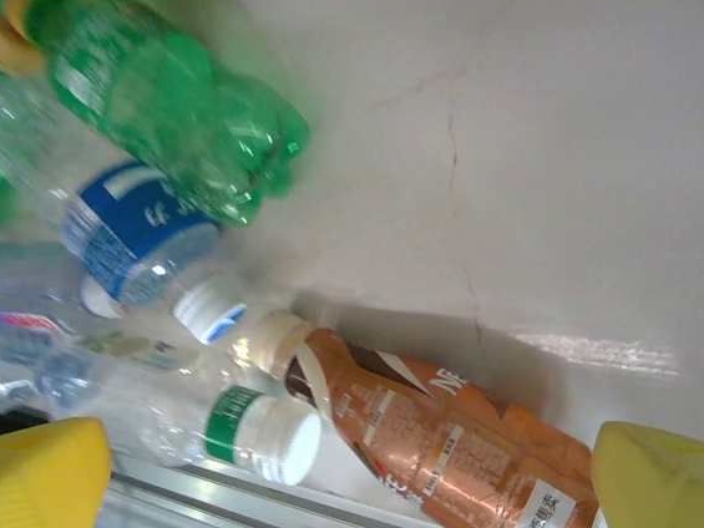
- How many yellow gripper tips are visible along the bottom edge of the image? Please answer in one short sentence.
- Two yellow gripper tips are visible along the bottom edge.
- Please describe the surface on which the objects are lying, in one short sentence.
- The objects are lying on a pale, smooth surface with thin reddish-brown crack-like lines.
- So how far away from us is the green bottle at 161,95 in this picture?
- Looks like 19.7 centimetres.
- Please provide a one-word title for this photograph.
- Bottles
- Tell me the distance from the viewpoint to the brown bottle at 459,448.
- The brown bottle at 459,448 sits about 18.5 centimetres away.
